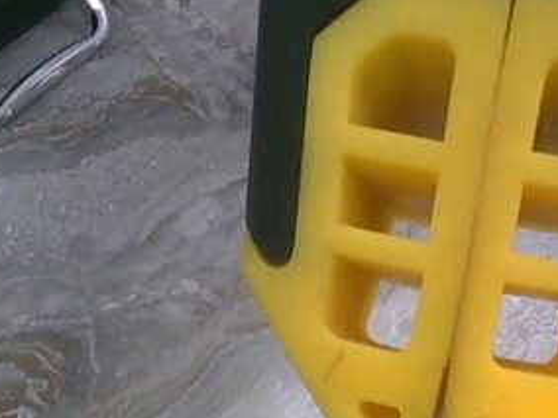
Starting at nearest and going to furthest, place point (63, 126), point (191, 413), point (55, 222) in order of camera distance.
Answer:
point (191, 413) → point (55, 222) → point (63, 126)

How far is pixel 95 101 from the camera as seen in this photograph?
39.9 cm

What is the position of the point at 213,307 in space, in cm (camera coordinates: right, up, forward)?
(-2.6, -3.9, 31.2)

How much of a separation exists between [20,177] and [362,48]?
0.308m

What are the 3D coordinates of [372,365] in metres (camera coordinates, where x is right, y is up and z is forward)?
(0.011, -0.018, 0.087)

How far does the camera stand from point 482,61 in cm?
7.8

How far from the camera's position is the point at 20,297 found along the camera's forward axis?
12.58 inches

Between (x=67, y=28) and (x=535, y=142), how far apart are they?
0.391m

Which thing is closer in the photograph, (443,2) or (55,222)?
(443,2)

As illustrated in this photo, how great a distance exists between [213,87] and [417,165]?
32.9 centimetres

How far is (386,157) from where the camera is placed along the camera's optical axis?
0.271ft

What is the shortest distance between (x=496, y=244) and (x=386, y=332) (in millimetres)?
222

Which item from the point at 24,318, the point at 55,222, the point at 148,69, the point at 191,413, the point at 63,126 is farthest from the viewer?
the point at 148,69

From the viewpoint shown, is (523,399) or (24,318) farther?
(24,318)

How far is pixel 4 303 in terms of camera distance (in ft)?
1.042

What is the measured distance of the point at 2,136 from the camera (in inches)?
15.08

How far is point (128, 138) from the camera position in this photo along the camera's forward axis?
379 millimetres

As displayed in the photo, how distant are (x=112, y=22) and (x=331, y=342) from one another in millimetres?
385

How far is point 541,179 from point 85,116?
13.30 inches

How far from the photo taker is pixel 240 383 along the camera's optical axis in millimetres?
288

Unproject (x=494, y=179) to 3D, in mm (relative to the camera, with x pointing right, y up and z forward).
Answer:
(23, 3, 79)

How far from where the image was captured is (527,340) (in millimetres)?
292

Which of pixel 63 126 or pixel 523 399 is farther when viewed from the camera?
pixel 63 126
